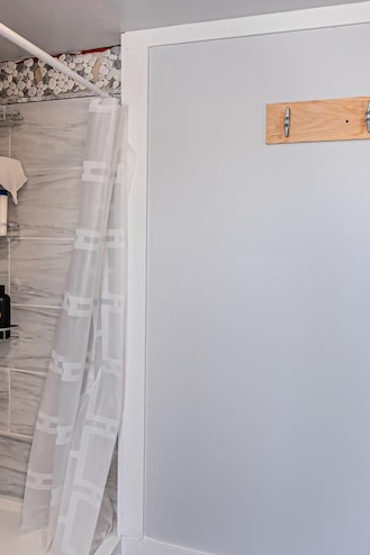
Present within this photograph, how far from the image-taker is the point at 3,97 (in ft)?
6.63

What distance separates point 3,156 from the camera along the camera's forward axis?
2.02m

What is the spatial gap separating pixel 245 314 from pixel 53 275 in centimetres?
85

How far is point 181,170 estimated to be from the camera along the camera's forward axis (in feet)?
5.85

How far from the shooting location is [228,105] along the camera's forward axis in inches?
67.9

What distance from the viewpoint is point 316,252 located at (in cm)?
169

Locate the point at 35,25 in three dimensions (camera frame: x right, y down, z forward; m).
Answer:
(-0.56, -0.95, 1.67)

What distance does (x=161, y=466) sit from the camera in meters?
1.90

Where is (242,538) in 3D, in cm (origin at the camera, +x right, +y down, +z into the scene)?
(20, 97, 184)

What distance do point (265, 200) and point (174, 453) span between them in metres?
1.03

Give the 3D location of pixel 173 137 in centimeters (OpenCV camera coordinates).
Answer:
(-5, -54, 178)

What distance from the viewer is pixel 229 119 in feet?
5.66

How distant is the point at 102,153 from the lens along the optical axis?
1.70 metres

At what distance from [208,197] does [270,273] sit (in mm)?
360

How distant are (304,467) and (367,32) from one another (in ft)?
4.93

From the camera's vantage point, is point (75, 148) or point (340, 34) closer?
point (340, 34)

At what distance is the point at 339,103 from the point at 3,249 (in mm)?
1482

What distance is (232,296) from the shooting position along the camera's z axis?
177cm

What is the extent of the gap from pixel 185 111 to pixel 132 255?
1.92 feet
